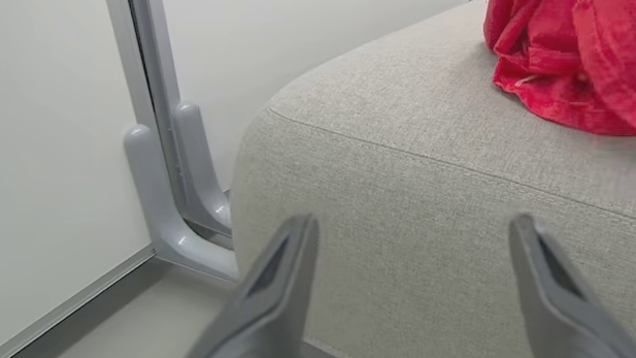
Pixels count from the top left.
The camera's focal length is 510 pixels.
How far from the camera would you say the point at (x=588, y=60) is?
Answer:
30.9 cm
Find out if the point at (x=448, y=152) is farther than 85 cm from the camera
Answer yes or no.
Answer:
no
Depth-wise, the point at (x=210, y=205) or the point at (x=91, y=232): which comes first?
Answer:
the point at (x=91, y=232)
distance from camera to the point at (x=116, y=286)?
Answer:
78.6 cm
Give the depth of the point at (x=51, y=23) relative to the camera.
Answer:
55.5 cm
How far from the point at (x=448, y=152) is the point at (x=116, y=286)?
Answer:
59.7 cm
